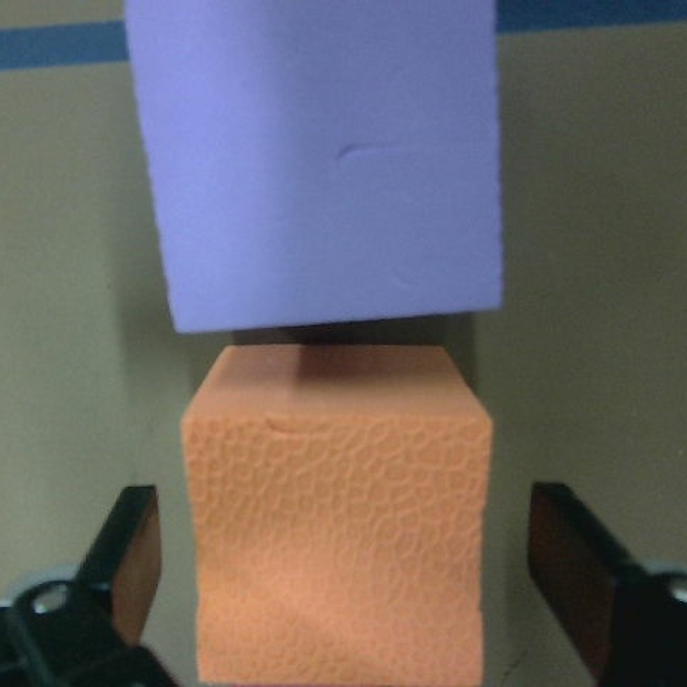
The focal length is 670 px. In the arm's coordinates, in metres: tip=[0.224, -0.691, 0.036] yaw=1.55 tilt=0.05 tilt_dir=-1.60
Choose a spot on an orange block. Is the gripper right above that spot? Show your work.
Orange block: pixel (337, 458)
Going straight down, the gripper lands at: (345, 503)
Error right in the picture ≈ -0.001 m
Error up in the picture ≈ 0.021 m
Picture right, in the arm's axes = (cos(yaw), sin(yaw)) = (cos(1.55), sin(1.55)) = (0.021, 1.000)
Picture up, in the arm's axes = (-sin(yaw), cos(yaw)) = (-1.000, 0.021)
Move = error right × picture right + error up × picture up = -0.001 × (0.021, 1.000) + 0.021 × (-1.000, 0.021) = (-0.021, -0.001) m
Target = tip + move = (0.224, -0.691) + (-0.021, -0.001) = (0.203, -0.692) m
Length of the move = √((-0.021)² + (-0.001)²) = 0.021 m
Lined up (within 0.02 m)? 0.021 ≥ 0.02, so no
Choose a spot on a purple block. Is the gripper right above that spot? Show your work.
Purple block: pixel (321, 132)
Going straight down, the gripper lands at: (345, 503)
Error right in the picture ≈ -0.004 m
Error up in the picture ≈ 0.082 m
Picture right, in the arm's axes = (cos(yaw), sin(yaw)) = (cos(1.55), sin(1.55)) = (0.021, 1.000)
Picture up, in the arm's axes = (-sin(yaw), cos(yaw)) = (-1.000, 0.021)
Move = error right × picture right + error up × picture up = -0.004 × (0.021, 1.000) + 0.082 × (-1.000, 0.021) = (-0.082, -0.002) m
Target = tip + move = (0.224, -0.691) + (-0.082, -0.002) = (0.142, -0.693) m
Length of the move = √((-0.082)² + (-0.002)²) = 0.082 m
Lined up (within 0.02 m)? 0.082 ≥ 0.02, so no
